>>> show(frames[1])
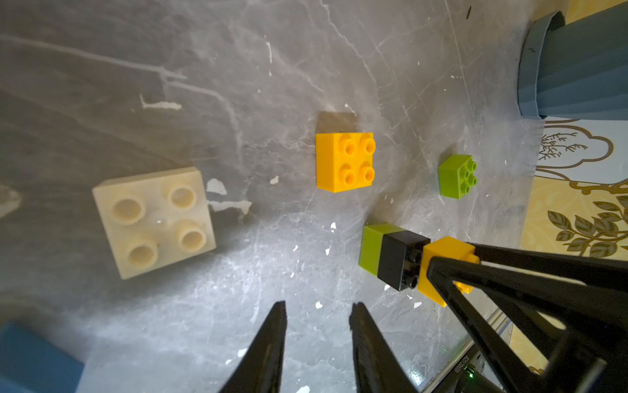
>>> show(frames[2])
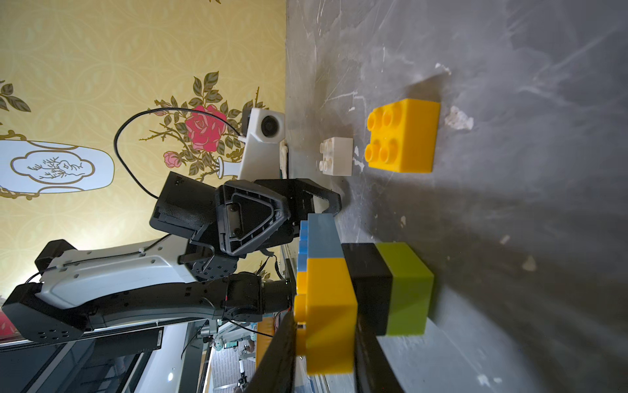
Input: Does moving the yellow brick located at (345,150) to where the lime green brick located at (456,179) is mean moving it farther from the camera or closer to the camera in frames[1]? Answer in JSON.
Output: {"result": "farther"}
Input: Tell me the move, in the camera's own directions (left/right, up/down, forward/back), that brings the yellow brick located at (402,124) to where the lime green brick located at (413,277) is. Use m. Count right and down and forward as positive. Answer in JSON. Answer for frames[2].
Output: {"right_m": 0.005, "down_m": 0.065, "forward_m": 0.000}
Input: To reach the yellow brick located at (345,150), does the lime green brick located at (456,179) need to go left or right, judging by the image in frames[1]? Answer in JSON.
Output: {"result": "left"}
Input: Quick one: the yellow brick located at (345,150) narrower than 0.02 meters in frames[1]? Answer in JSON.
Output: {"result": false}
